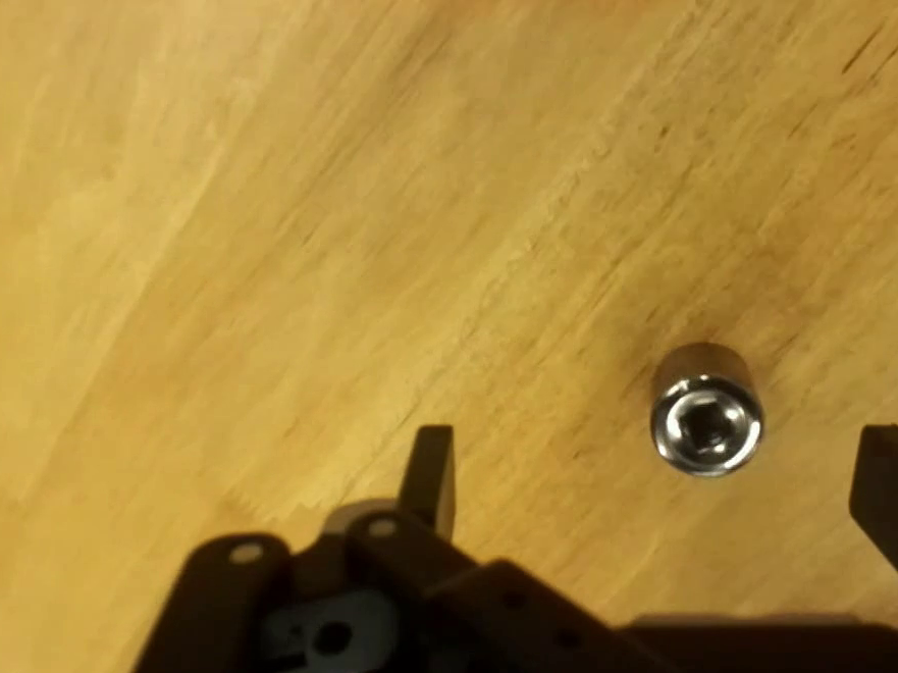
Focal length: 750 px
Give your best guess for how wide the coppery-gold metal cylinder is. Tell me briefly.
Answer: roughly 0.027 meters
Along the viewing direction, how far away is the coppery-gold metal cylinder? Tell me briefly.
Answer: Maybe 0.190 meters.
